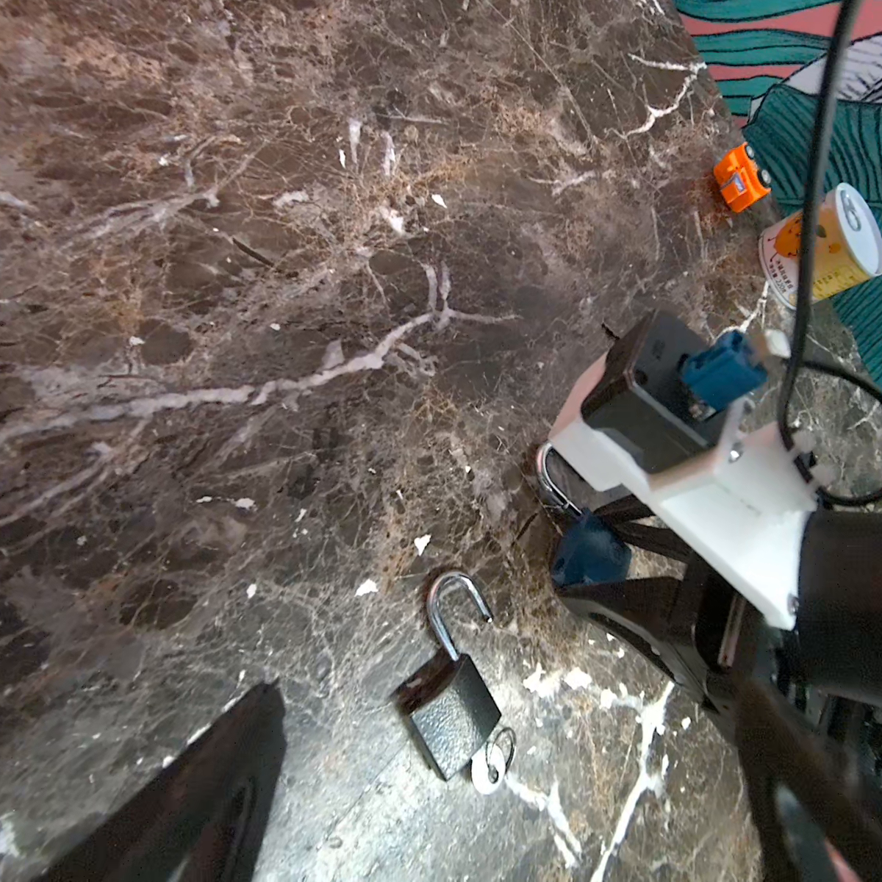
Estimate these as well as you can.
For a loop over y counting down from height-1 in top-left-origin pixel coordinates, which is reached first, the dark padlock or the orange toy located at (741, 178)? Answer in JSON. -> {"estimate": "the dark padlock"}
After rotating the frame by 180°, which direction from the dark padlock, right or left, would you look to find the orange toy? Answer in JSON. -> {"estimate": "left"}
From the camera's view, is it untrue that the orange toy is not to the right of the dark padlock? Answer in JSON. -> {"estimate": "yes"}
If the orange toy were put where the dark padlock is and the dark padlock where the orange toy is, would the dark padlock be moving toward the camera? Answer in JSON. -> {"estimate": "no"}
